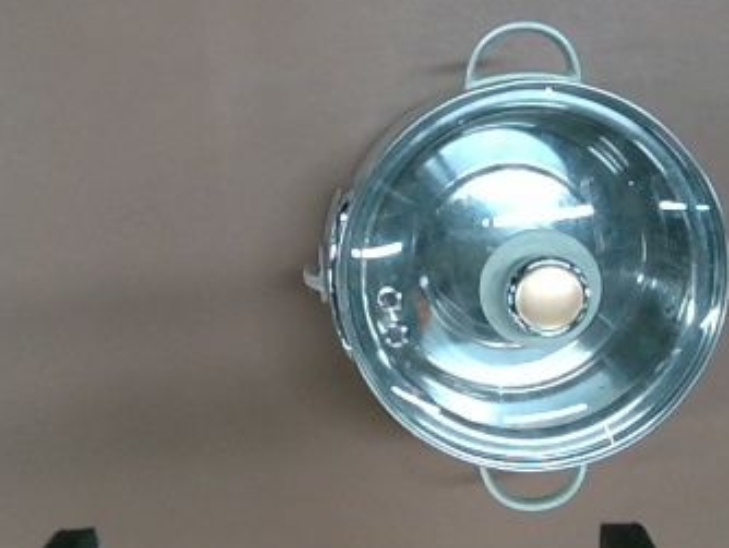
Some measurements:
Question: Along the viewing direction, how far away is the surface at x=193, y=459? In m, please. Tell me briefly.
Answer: The surface at x=193, y=459 has a depth from the camera of 0.674 m.

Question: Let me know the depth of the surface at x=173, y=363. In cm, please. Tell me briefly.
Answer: The z-distance from the camera to the surface at x=173, y=363 is 66.2 cm.

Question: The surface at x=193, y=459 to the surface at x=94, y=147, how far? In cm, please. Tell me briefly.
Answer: The straight-line distance between the surface at x=193, y=459 and the surface at x=94, y=147 is 25.1 cm.

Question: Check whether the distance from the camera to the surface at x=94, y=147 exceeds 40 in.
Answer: no

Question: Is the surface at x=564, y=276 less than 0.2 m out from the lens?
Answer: no

